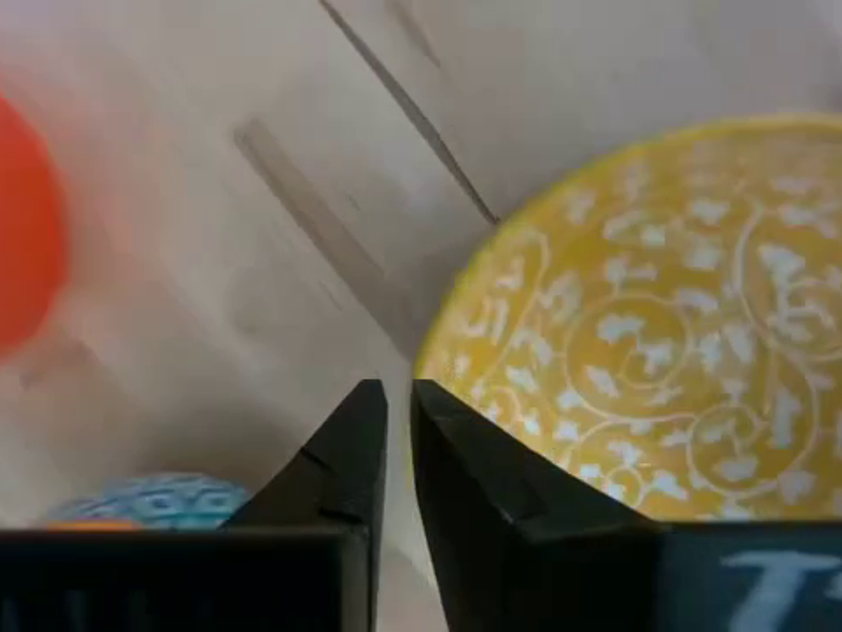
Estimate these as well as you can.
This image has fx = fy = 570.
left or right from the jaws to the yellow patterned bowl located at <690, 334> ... right
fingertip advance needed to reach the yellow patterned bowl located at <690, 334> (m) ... 0.04
